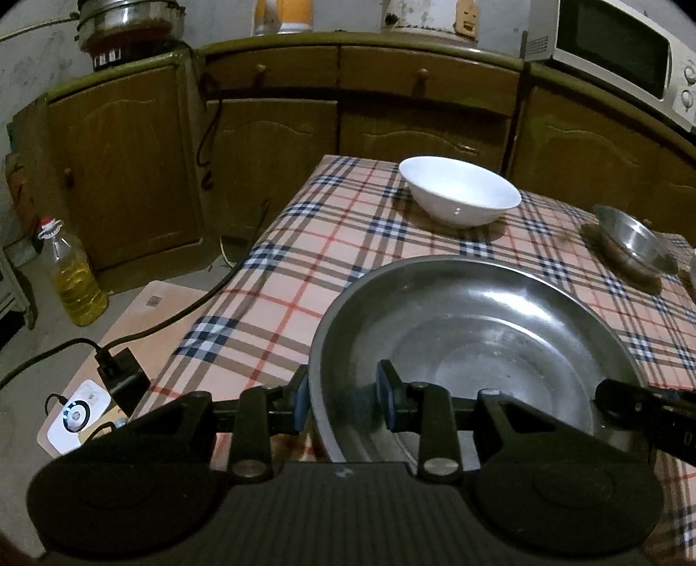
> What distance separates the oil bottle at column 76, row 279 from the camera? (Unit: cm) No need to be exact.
70 cm
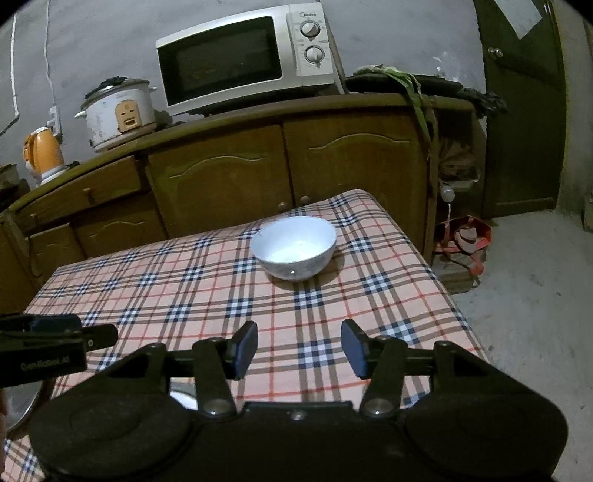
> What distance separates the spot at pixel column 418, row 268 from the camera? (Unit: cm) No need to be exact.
39 cm
